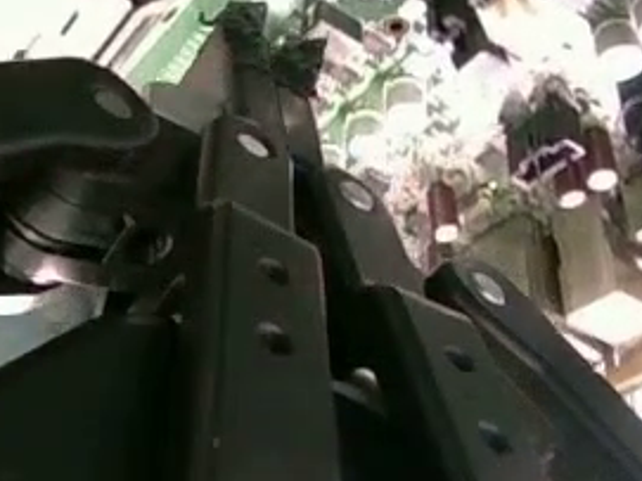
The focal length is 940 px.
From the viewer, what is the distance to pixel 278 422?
7.5 centimetres

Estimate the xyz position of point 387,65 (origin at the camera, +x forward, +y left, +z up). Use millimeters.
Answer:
(192, -13, 36)

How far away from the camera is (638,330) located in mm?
213

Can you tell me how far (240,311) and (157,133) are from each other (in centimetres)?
4.3

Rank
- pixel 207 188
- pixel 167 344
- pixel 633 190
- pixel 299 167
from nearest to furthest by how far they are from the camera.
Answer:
pixel 167 344 → pixel 207 188 → pixel 299 167 → pixel 633 190

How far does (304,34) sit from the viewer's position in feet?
0.594

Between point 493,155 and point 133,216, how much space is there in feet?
0.384

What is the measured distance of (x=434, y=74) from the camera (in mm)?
194

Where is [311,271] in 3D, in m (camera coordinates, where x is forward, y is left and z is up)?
(0.097, 0.001, -0.003)

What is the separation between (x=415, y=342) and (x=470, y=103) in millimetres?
115

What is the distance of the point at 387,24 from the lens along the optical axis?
184mm

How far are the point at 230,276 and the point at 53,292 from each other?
3.3cm

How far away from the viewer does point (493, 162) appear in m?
0.215

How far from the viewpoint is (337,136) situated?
20.8 centimetres

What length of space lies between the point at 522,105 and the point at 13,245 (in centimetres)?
12.4

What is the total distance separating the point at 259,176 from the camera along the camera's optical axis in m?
0.118

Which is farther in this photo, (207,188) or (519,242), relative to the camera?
(519,242)

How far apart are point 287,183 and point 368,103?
0.084m

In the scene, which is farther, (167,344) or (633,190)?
(633,190)

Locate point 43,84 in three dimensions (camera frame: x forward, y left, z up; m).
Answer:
(0.107, 0.033, 0.018)

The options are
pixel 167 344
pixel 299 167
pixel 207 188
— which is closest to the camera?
pixel 167 344

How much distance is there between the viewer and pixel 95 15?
17.6cm
